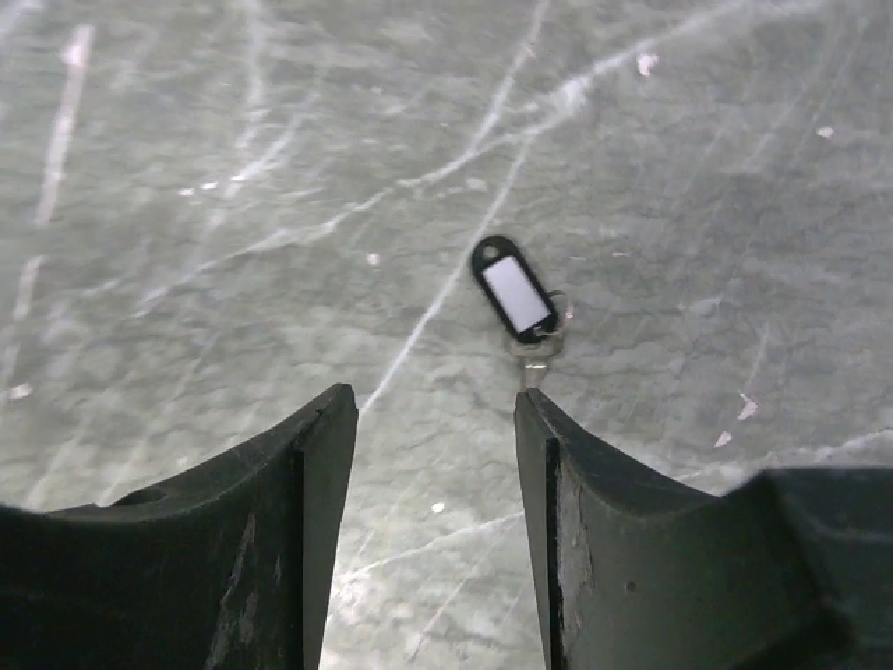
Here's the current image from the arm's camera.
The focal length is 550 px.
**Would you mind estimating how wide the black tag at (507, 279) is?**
approximately 22 mm

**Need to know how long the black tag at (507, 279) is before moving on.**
approximately 48 mm

